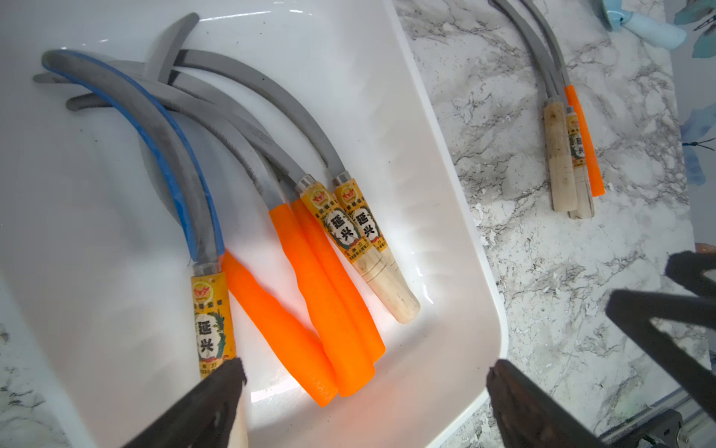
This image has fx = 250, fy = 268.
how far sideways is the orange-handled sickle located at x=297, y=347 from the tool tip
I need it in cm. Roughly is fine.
I'd say 5 cm to the left.

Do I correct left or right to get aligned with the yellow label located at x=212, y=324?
Pretty sure it's left.

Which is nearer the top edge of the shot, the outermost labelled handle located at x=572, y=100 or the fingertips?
The outermost labelled handle located at x=572, y=100 is closer to the top edge than the fingertips.

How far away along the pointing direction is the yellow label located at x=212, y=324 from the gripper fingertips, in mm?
Still 61 mm.

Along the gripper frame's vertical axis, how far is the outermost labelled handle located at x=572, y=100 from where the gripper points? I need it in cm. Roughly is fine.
You'd move 8 cm up.

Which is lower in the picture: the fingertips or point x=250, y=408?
In the picture, point x=250, y=408 appears lower than the fingertips.

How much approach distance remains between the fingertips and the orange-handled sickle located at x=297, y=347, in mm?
That'd be 68 mm.

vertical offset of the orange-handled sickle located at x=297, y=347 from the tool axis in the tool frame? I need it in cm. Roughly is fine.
It's 7 cm down.

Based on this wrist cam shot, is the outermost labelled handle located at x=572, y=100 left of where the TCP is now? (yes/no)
No

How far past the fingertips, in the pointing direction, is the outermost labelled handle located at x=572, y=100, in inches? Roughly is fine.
About 12 in along the axis.

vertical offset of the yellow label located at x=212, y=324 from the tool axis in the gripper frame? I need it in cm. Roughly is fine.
The gripper should go 4 cm down.

